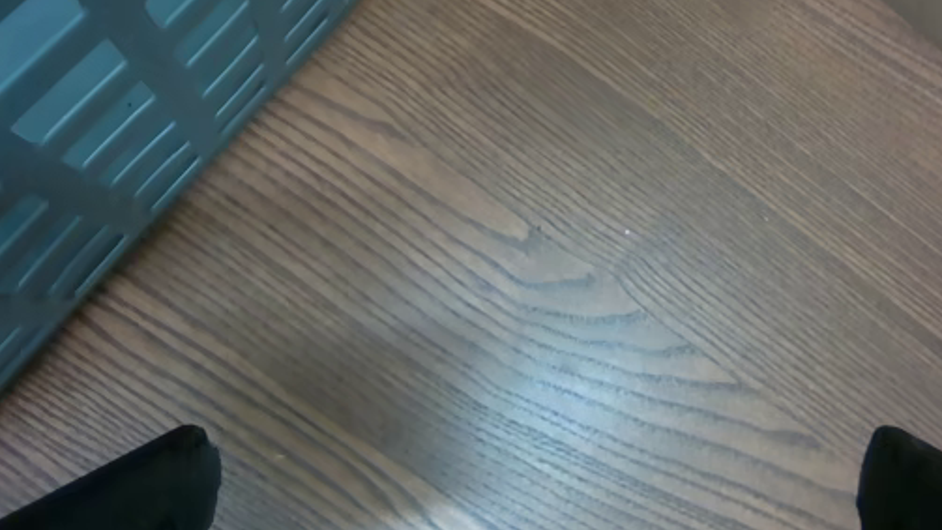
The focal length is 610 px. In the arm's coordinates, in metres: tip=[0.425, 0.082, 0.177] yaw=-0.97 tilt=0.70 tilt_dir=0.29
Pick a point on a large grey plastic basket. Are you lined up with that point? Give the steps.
Large grey plastic basket: at (126, 21)
Spot straight below the gripper: (421, 401)
Gap right in the picture ≈ -0.079 m
Gap up in the picture ≈ 0.085 m
Picture right, in the arm's axes = (cos(yaw), sin(yaw)) = (cos(-0.97), sin(-0.97)) = (0.565, -0.825)
Picture up, in the arm's axes = (-sin(yaw), cos(yaw)) = (0.825, 0.565)
Move = gap right × picture right + gap up × picture up = -0.079 × (0.565, -0.825) + 0.085 × (0.825, 0.565) = (0.025, 0.113) m
New position = tip + move = (0.425, 0.082) + (0.025, 0.113) = (0.450, 0.195) m
Length of the move = √(0.025² + 0.113²) = 0.116 m
Lined up (within 0.02 m)? 0.116 ≥ 0.02, so no
